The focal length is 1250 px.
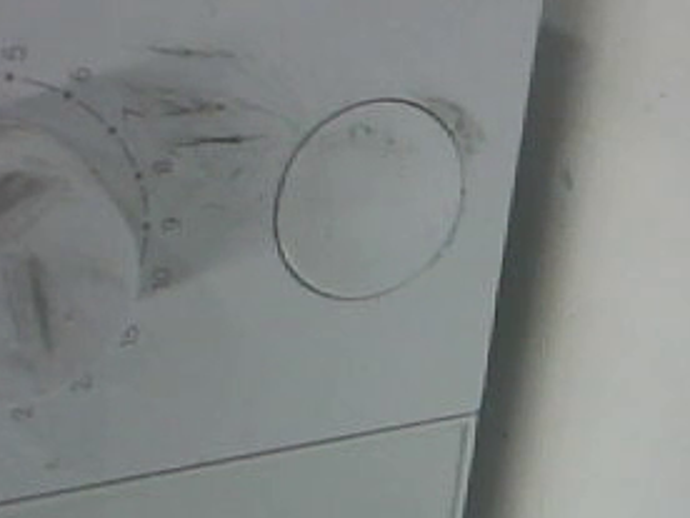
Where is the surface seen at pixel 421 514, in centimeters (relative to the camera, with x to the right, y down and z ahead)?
(1.5, 5.0, 24.2)

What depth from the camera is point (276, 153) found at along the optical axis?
7.70 inches

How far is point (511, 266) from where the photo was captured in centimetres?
25.5

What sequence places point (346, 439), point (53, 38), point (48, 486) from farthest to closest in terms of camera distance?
point (346, 439) → point (48, 486) → point (53, 38)

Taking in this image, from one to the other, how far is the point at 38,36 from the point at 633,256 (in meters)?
0.108

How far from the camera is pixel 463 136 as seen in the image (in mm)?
211

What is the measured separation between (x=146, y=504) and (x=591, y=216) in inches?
3.74

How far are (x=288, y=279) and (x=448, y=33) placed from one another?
47 millimetres

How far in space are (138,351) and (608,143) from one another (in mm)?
90

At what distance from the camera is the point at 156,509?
0.212m

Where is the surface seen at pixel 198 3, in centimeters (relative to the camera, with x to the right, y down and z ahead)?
(-2.1, -3.6, 18.1)

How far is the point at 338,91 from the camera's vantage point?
0.196m

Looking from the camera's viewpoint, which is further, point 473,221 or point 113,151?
point 473,221

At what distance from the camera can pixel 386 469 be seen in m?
0.233

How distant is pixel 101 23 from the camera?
175 millimetres

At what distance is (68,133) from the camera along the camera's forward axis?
0.179 meters

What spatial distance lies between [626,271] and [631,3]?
46 mm

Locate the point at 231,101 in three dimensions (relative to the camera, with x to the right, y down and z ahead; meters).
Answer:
(-0.017, -0.023, 0.189)

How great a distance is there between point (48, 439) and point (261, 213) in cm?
4.9

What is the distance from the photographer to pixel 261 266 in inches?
7.96

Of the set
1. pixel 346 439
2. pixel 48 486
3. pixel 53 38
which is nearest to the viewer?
pixel 53 38

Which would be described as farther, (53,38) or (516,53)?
(516,53)

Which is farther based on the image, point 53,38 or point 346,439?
point 346,439
